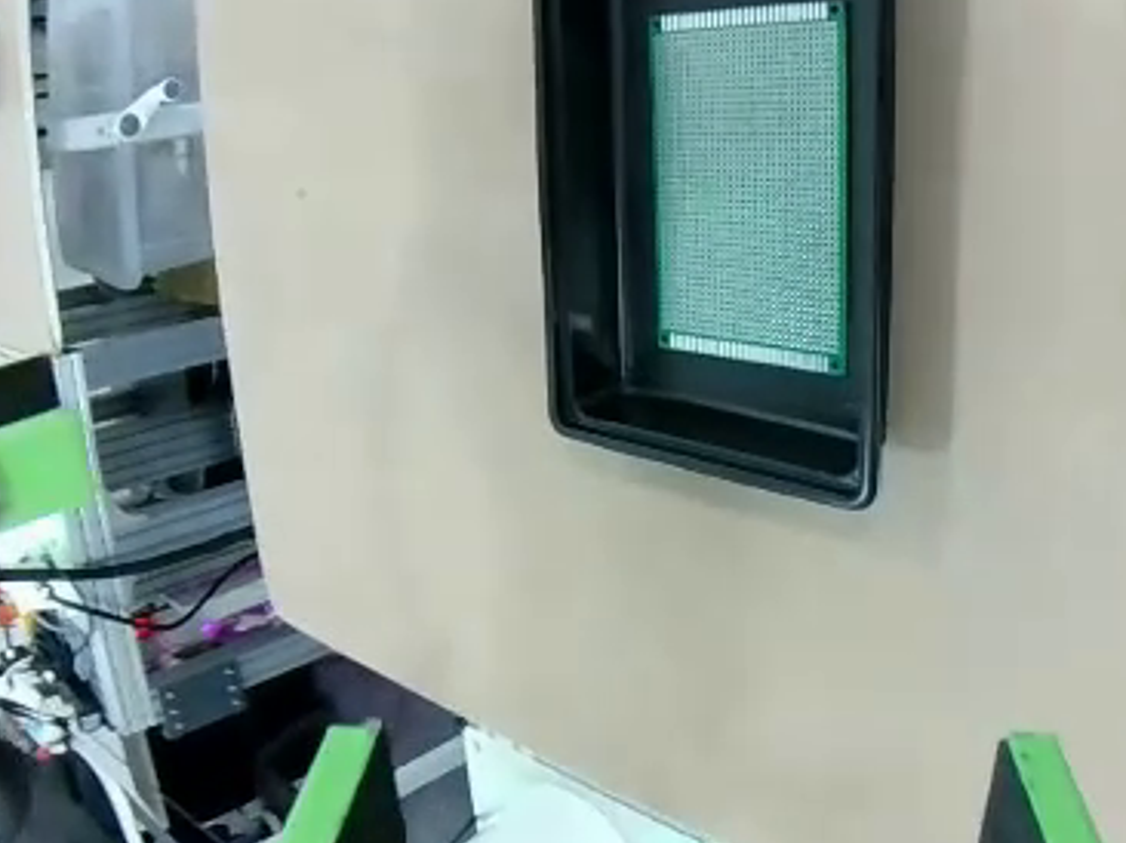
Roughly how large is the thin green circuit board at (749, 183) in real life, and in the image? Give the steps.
Actual size ≈ 12.0 cm
Edges: (746, 8), (754, 362)
Apparent size = √((754 − 746)² + (362 − 8)²) = 354 px
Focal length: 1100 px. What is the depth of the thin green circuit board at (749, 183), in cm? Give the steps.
Distance from the camera = focal length × actual size ÷ apparent size = 1100 × 12.0 ÷ 354 = 37.3 cm
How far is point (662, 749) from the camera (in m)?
0.46
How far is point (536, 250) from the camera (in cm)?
43.7
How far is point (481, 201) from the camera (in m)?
0.45
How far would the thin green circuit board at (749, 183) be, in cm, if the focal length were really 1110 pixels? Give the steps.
Distance from the camera = focal length × actual size ÷ apparent size = 1110 × 12.0 ÷ 354 = 37.6 cm
